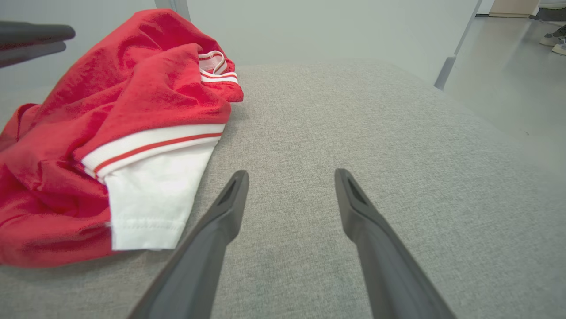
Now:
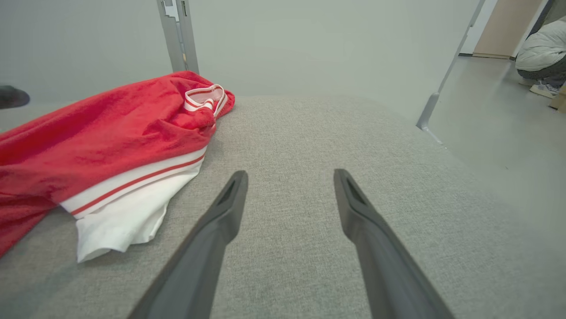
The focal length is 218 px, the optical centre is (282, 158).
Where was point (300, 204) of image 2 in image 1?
[314, 173]
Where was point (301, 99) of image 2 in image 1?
[308, 64]
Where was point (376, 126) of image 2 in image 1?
[393, 88]
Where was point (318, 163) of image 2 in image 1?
[331, 129]
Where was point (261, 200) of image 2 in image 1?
[270, 171]
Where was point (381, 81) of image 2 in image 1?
[393, 44]
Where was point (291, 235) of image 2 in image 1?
[305, 207]
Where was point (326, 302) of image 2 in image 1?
[349, 278]
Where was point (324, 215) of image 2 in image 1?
hidden
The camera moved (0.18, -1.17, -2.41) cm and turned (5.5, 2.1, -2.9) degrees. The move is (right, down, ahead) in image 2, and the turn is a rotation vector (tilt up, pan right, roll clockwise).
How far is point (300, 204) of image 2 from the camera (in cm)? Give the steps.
Same point in image 1: (314, 173)
Lens distortion: small
Corrected for the turn = (314, 173) rotated by (-5.5, -2.1, 2.9) degrees = (305, 196)
Disparity in y = 196 - 204 = -8 px, too small to triangulate
Estimated depth ≈ 21.9 cm
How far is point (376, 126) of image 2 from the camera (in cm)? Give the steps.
Same point in image 1: (393, 88)
Lens distortion: small
Corrected for the turn = (393, 88) rotated by (-5.5, -2.1, 2.9) degrees = (383, 117)
Disparity in y = 117 - 126 = -9 px, too small to triangulate
Estimated depth ≈ 36.8 cm
